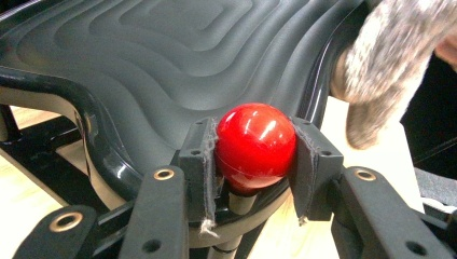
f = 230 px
| required jaw opening for the red ball | 3.0cm |
| viewer distance to the red ball | 8.2cm |
